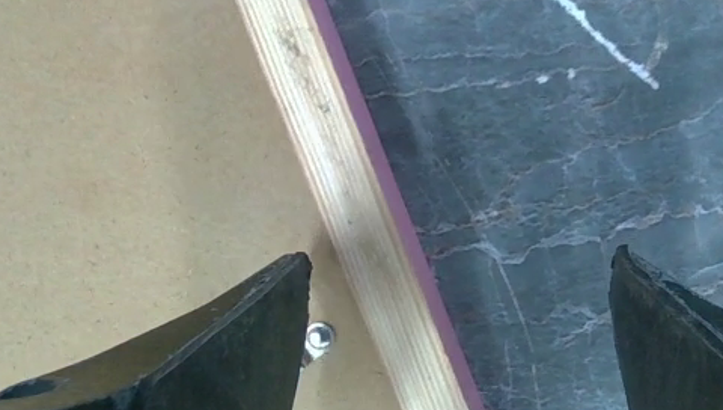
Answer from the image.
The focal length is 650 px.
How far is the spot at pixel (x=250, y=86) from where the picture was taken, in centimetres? 16
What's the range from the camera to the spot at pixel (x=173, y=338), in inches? 4
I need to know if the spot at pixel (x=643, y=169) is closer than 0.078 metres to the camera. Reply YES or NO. NO.
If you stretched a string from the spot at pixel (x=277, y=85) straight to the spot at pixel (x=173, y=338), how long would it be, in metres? 0.07
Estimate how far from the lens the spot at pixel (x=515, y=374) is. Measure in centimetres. 17
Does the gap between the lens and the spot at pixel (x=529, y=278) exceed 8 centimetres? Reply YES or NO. YES.
